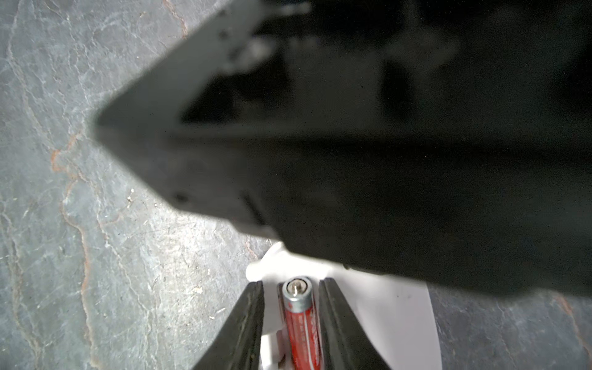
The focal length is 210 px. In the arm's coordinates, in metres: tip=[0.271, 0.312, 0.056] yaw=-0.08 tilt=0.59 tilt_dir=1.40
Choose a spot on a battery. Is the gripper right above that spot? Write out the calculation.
Battery: at (299, 310)
Where the gripper would land: (292, 297)
Gap right in the picture: about 0.002 m
Gap up in the picture: about -0.005 m
Picture right, in the arm's axes = (cos(yaw), sin(yaw)) = (cos(-0.08), sin(-0.08)) = (0.997, -0.080)
Picture up, in the arm's axes = (-sin(yaw), cos(yaw)) = (0.080, 0.997)
Move = gap right * picture right + gap up * picture up = 0.002 * (0.997, -0.080) + (-0.005) * (0.080, 0.997) = (0.002, -0.005) m
Goal = tip + move = (0.271, 0.312) + (0.002, -0.005) = (0.273, 0.307) m
Length of the move = sqrt(0.002^2 + (-0.005)^2) = 0.005 m
Lined up (within 0.02 m)? 0.005 < 0.02, so yes
